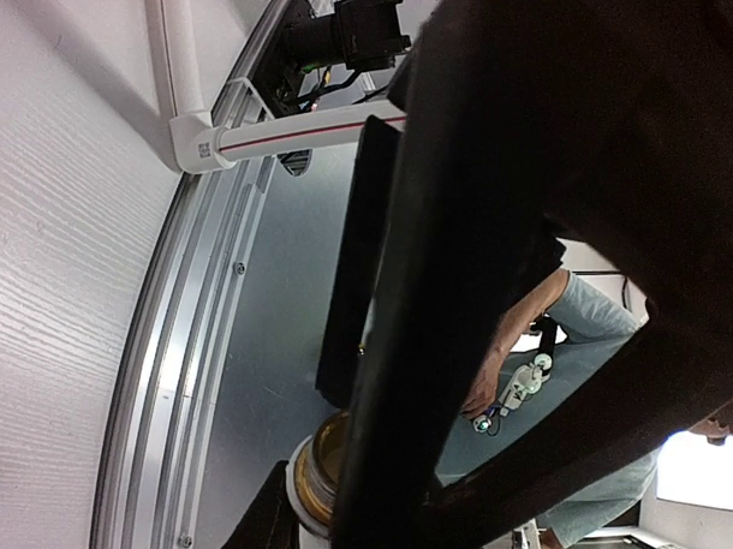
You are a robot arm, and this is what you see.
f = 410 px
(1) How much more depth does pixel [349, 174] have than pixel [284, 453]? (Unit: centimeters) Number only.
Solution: 19
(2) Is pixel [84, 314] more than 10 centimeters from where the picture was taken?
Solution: Yep.
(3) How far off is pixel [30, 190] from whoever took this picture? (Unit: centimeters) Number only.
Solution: 17
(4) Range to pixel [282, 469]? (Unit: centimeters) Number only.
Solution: 8
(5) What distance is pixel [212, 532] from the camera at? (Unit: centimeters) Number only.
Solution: 30
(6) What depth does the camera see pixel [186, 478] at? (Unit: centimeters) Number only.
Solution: 27
